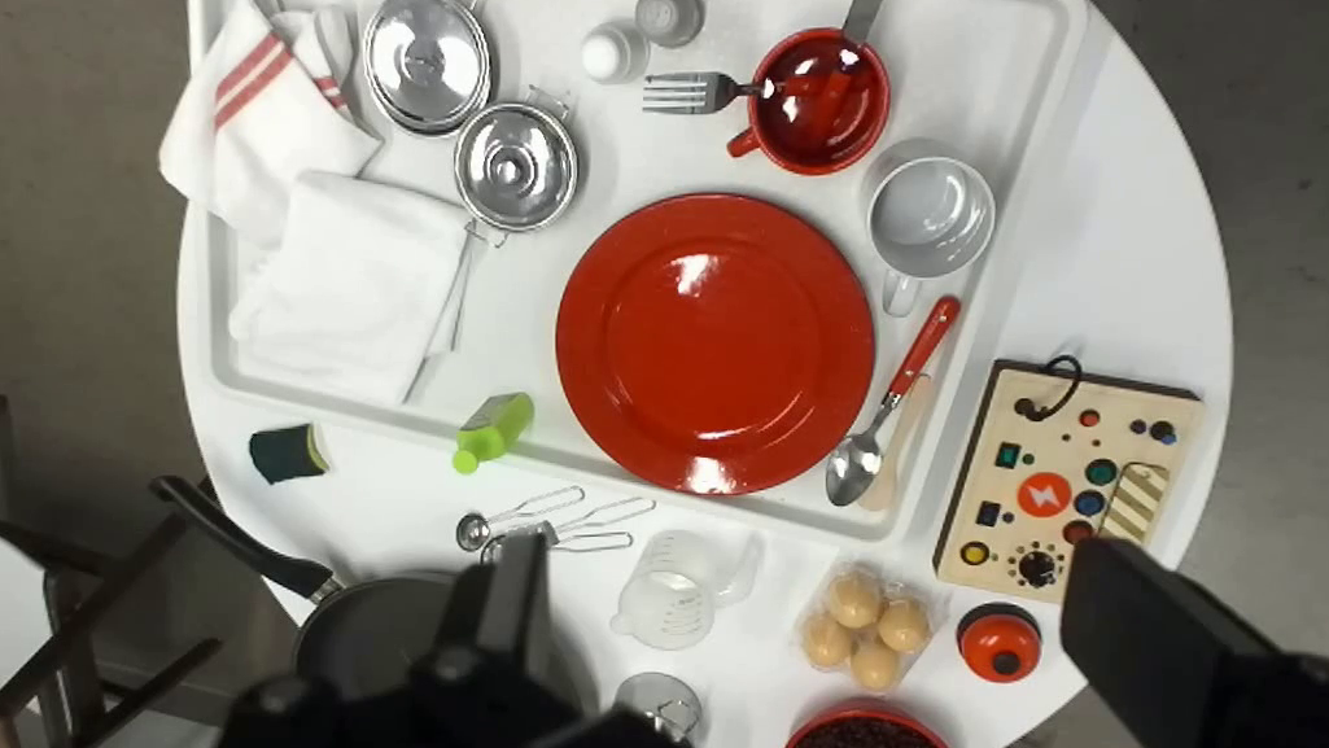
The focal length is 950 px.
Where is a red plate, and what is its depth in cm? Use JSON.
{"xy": [713, 341], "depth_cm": 77.6}
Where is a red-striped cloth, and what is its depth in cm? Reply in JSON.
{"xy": [240, 161], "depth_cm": 75.1}
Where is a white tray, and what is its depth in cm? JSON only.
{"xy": [973, 95], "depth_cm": 66.0}
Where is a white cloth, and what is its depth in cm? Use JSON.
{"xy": [363, 289], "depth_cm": 79.3}
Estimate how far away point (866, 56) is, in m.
0.63
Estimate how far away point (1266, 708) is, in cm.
10.7
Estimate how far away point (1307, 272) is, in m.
1.32
